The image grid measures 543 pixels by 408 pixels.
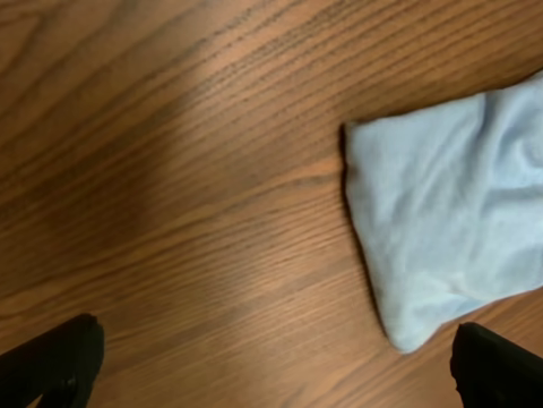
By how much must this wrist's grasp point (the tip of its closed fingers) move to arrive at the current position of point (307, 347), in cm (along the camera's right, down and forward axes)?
(2.6, 7.2, 17.6)

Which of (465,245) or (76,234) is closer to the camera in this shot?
(76,234)

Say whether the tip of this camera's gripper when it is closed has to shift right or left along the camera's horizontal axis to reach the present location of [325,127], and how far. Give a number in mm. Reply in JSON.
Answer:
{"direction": "right", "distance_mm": 31}

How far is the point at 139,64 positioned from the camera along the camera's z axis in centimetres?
18.9

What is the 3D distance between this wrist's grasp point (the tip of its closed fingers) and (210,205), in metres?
0.14

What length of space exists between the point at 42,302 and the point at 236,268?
4.52 inches

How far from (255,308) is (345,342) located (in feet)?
0.27

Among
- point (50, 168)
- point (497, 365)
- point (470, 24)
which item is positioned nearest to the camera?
point (497, 365)

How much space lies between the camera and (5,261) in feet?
0.67

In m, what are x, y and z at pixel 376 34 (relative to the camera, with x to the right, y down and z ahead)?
(0.061, -0.098, 0.211)

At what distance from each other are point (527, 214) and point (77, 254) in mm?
293

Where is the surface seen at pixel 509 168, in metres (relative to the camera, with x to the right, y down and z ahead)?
(0.165, -0.025, 0.248)

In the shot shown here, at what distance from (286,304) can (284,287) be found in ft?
0.04

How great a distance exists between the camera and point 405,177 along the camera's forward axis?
0.23 metres

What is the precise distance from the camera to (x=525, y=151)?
0.807 feet

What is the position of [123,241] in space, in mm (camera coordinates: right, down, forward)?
(-86, 22, 216)

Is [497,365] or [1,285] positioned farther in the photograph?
[1,285]

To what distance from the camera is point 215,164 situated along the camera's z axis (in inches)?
8.40

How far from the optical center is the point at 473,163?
23.7cm

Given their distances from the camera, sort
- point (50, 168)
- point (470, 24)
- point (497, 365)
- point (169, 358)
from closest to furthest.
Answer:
point (497, 365)
point (50, 168)
point (470, 24)
point (169, 358)

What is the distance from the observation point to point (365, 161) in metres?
0.22

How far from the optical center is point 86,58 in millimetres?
182

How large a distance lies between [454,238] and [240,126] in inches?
6.62

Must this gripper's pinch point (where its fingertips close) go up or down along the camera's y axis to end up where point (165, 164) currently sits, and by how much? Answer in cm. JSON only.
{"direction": "up", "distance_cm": 5.6}

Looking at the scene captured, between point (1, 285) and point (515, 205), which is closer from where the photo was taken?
point (1, 285)

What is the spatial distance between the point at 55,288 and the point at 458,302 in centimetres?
27.8

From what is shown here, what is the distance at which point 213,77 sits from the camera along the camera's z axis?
198mm
